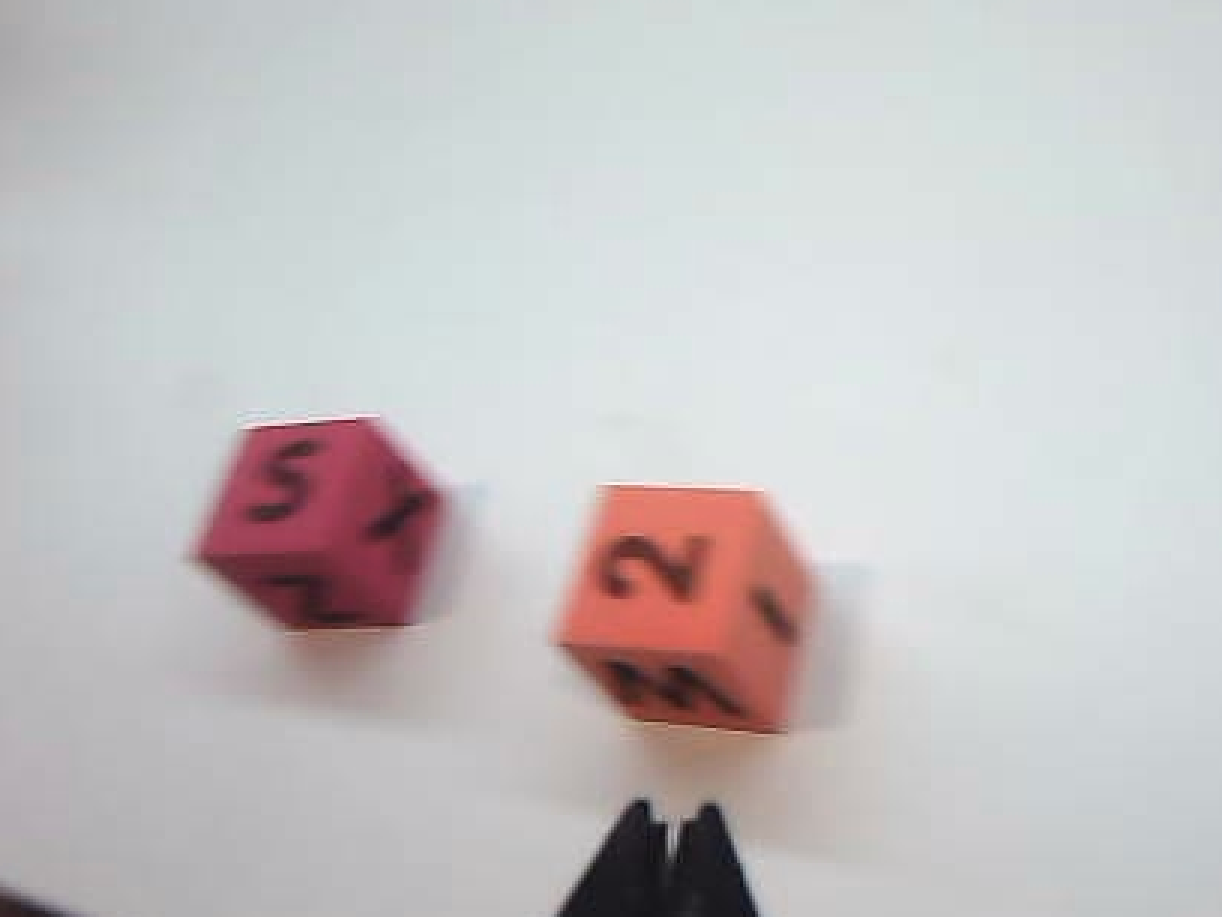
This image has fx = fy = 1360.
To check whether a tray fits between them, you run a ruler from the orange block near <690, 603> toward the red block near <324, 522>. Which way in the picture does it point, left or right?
Left
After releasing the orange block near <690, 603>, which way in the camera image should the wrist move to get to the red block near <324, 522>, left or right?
Left
